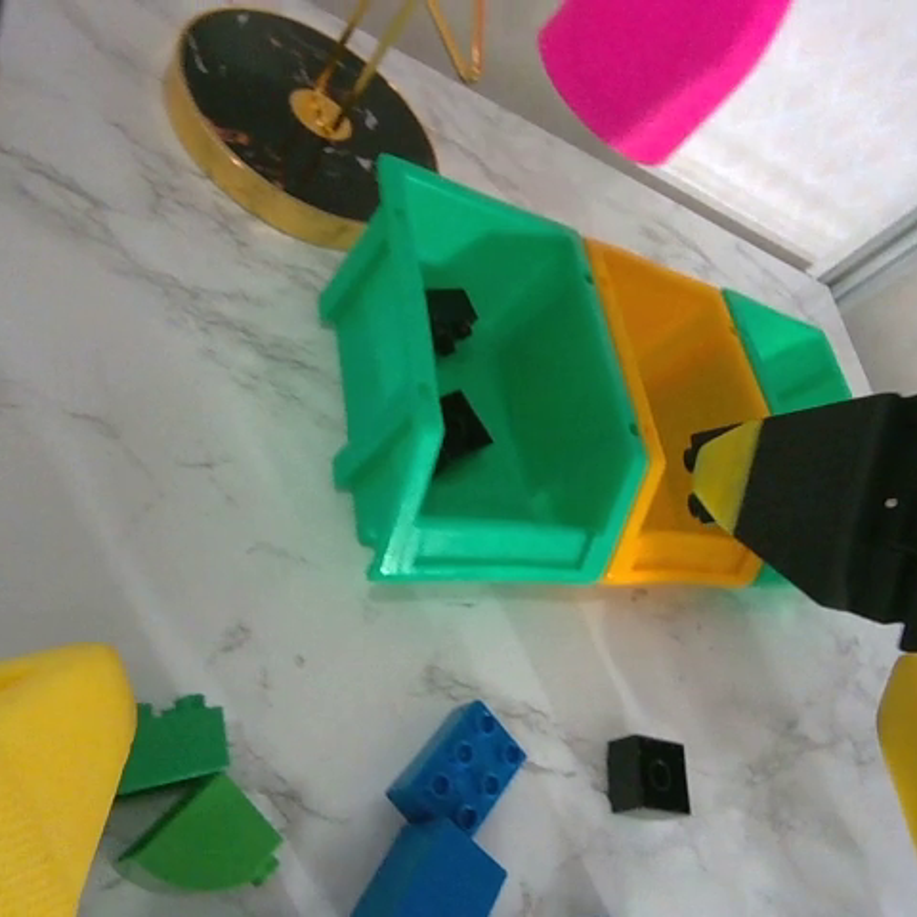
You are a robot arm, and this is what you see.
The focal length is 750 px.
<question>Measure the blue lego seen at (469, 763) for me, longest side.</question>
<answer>about 1.9 inches</answer>
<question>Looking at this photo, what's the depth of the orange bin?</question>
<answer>about 18.6 inches</answer>
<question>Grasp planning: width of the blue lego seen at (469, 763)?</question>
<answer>about 1.3 inches</answer>
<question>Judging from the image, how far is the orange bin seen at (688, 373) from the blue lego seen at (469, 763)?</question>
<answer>about 11.2 inches</answer>
